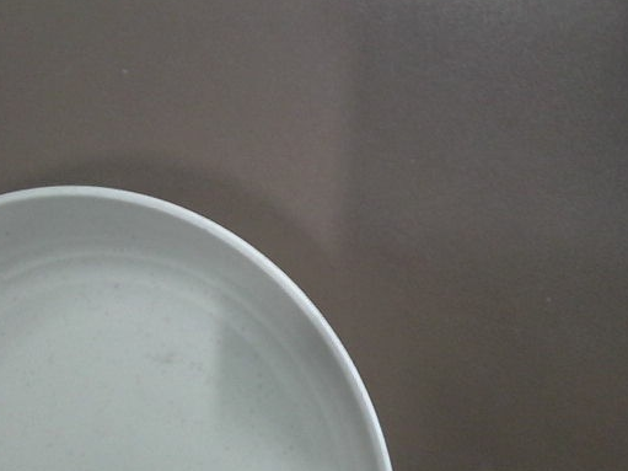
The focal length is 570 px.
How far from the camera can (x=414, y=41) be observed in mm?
178

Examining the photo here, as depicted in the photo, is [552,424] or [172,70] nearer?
[552,424]

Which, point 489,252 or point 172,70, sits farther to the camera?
point 172,70

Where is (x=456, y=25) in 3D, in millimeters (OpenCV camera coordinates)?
(44, -65, 175)

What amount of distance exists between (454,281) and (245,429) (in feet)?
0.266

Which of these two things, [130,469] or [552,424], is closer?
[552,424]

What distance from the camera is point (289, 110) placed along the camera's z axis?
185 millimetres

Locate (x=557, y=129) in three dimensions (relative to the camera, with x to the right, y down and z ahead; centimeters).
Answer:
(7.3, -3.2, 16.8)

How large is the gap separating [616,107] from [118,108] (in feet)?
0.523

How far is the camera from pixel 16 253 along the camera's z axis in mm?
186

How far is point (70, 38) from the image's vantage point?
0.661 ft

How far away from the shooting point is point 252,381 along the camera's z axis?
0.181 m

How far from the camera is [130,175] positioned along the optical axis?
19.5cm

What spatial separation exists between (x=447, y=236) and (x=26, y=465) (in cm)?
16.0

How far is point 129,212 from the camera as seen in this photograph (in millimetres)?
174

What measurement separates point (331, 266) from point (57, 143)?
0.345ft

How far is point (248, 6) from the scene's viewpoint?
0.620ft

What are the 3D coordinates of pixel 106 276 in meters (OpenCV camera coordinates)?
(-0.067, 0.013, 0.187)

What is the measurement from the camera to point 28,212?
0.582ft

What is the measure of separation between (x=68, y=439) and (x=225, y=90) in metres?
0.128
